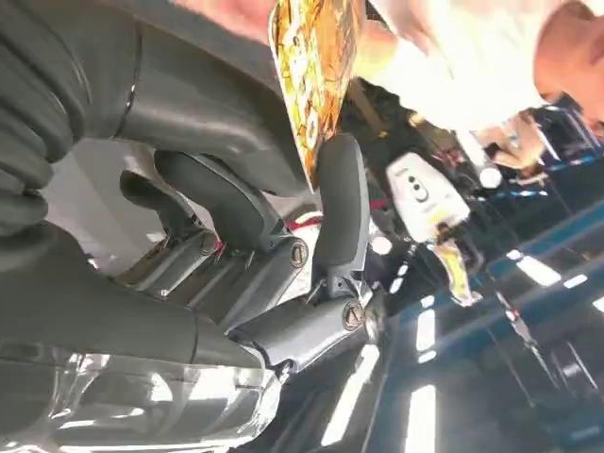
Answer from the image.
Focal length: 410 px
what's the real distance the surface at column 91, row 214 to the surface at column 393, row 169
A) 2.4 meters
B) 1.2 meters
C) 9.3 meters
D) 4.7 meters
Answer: B)
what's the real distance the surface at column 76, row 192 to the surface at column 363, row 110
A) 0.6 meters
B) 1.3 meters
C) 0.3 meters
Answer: B)
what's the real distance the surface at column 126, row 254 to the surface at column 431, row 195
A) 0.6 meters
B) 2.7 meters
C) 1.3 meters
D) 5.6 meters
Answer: C)
